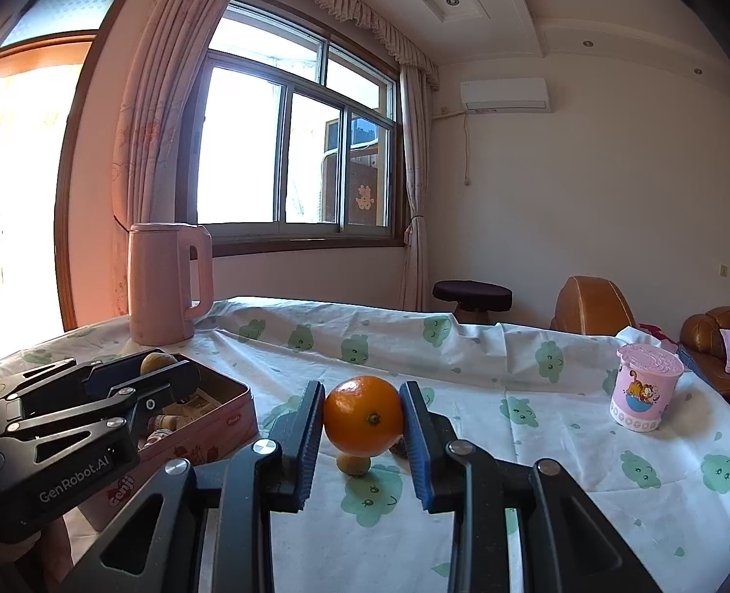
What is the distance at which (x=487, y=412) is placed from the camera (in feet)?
0.980

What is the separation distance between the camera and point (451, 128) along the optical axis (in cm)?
233.8

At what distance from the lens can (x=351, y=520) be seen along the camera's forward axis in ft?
0.539

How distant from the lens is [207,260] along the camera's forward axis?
0.460 m

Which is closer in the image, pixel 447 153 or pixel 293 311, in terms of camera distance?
pixel 293 311

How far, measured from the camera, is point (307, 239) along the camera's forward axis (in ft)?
5.497

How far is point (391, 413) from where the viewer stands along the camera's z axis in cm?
9.9

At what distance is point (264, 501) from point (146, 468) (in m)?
0.172

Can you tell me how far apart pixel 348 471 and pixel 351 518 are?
0.142ft

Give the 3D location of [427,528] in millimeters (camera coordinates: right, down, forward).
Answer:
(44, 157, 155)

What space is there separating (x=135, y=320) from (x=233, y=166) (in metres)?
1.152

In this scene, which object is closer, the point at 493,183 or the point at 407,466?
the point at 407,466

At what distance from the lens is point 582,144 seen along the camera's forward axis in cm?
168.5

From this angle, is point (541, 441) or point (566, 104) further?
point (566, 104)

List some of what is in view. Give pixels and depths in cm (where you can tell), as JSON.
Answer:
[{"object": "bright orange", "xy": [363, 417], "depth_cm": 9.7}, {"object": "white cloth", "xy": [574, 464], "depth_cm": 19.6}, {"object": "small yellow fruit", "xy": [353, 465], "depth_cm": 20.5}, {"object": "tin box", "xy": [231, 417], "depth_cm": 22.6}, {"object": "pink printed cup", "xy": [645, 389]}]

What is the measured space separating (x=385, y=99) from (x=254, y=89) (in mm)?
1387

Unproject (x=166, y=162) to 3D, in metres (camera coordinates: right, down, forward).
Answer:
(-0.776, -0.542, 0.907)

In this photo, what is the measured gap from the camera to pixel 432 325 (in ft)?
1.446
